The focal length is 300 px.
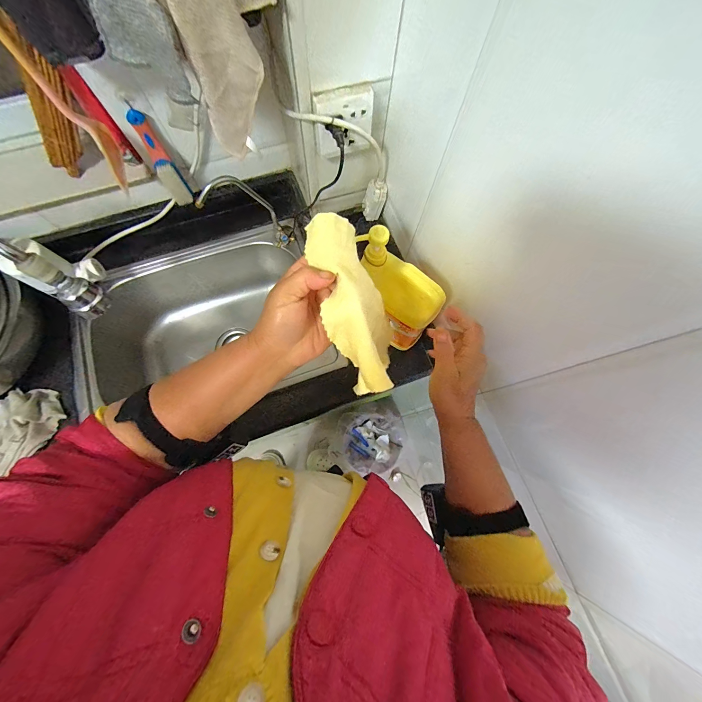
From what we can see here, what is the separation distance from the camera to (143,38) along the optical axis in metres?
0.308

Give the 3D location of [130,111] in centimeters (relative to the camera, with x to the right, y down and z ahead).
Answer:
(-35.7, -38.9, 48.6)

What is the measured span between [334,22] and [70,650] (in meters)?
0.597

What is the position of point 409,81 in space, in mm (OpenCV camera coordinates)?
(86, -396, 439)

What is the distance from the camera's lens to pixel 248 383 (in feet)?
1.008

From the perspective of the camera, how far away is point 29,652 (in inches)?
5.45

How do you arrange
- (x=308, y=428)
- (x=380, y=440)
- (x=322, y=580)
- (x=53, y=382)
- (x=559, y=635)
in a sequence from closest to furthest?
(x=322, y=580) < (x=559, y=635) < (x=53, y=382) < (x=380, y=440) < (x=308, y=428)

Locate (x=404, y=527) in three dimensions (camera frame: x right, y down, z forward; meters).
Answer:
(0.050, 0.163, 0.276)

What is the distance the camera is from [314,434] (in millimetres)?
1290

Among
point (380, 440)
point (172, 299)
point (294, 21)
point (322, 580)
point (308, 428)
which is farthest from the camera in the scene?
point (308, 428)

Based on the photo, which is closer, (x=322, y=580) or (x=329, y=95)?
(x=322, y=580)

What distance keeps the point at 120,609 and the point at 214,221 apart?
0.764m

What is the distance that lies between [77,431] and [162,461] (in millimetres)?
78

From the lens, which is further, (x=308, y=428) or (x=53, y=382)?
(x=308, y=428)

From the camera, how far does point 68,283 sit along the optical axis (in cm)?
43.3

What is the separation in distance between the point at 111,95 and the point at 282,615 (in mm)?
697

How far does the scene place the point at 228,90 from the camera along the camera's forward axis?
36.8 centimetres

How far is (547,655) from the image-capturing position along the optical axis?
0.781 feet

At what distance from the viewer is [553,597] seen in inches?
11.35

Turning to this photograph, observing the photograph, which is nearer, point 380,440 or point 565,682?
point 565,682

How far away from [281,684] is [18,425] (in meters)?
0.667

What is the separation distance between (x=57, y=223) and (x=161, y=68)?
48.7cm

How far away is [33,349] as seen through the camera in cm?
56.4
